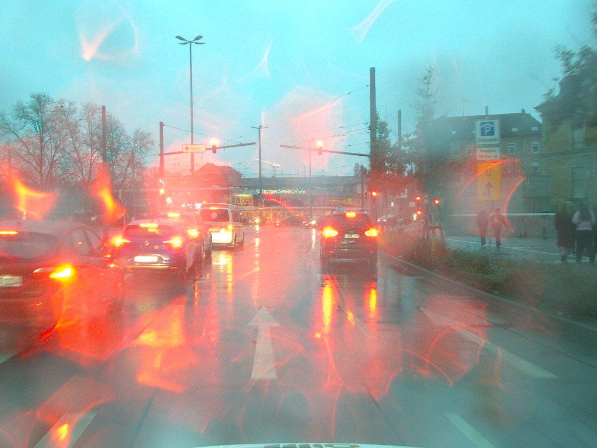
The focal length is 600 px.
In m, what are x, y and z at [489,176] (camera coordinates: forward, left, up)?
(14.54, -4.57, 1.07)

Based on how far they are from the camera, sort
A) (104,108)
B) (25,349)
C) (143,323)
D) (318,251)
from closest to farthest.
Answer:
(25,349) < (143,323) < (318,251) < (104,108)

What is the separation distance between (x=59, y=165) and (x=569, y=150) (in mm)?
11509

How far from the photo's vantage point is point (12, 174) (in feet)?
21.9

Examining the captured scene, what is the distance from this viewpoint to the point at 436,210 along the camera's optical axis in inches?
584

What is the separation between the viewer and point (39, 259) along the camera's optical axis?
21.8 ft

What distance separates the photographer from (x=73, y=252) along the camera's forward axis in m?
7.11

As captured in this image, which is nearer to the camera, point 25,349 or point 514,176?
point 25,349

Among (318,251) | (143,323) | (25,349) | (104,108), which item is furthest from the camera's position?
(104,108)

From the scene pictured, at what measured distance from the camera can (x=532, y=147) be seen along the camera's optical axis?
14246mm

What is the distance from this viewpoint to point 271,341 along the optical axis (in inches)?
305

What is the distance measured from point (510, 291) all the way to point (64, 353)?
28.3ft

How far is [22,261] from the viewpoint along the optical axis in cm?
664

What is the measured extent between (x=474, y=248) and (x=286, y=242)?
6695mm

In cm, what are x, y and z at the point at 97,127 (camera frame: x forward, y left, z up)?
(3728, 1257, 575)

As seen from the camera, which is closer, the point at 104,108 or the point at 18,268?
the point at 18,268

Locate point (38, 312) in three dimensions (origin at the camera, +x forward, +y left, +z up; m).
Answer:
(6.59, 2.87, -0.93)

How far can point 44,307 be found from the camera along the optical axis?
661 cm

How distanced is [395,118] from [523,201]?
11.7 ft

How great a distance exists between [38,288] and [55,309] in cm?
29

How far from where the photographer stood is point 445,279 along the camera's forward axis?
581 inches

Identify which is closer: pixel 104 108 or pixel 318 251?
pixel 318 251

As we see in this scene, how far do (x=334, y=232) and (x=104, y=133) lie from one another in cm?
1812
